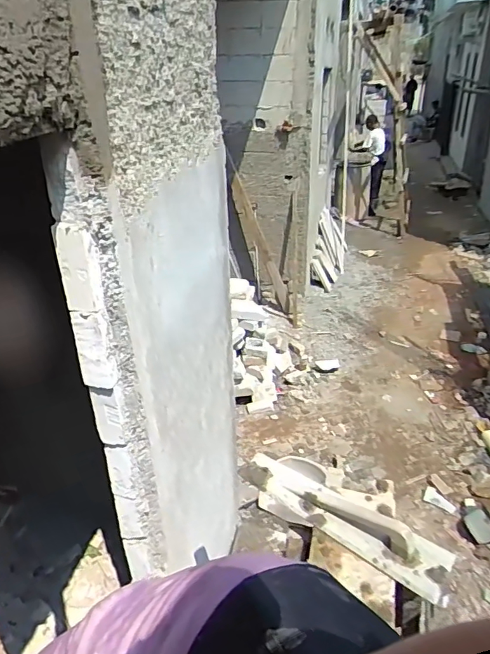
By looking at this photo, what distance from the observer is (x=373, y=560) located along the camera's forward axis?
0.964 m

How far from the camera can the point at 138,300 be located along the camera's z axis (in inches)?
47.19

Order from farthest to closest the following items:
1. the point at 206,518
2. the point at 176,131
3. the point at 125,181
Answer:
the point at 206,518
the point at 176,131
the point at 125,181

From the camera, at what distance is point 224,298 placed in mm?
1949

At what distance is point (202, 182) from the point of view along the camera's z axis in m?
1.602

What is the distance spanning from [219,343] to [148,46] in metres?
1.085

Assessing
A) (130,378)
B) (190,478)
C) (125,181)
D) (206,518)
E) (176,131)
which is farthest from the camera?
(206,518)

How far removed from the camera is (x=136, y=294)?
3.902ft

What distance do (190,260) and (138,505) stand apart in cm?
78.3

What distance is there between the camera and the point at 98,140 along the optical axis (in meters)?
0.972

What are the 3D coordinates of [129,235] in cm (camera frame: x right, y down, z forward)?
(-27.1, -21.5, 114.2)

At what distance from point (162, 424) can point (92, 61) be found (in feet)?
3.215

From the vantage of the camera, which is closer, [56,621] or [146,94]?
[146,94]

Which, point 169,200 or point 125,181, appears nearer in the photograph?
point 125,181

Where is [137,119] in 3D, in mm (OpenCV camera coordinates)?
(-263, -509, 1187)

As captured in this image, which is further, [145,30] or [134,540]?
[134,540]

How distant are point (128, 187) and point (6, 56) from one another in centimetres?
44.1

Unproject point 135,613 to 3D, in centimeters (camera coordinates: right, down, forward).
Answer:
(-9.3, 24.4, 41.3)

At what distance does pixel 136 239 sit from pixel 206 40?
790 millimetres

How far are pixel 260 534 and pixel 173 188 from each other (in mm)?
1956

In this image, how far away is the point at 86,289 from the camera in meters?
1.076

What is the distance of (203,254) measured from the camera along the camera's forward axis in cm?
171.9

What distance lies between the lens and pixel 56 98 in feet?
2.770
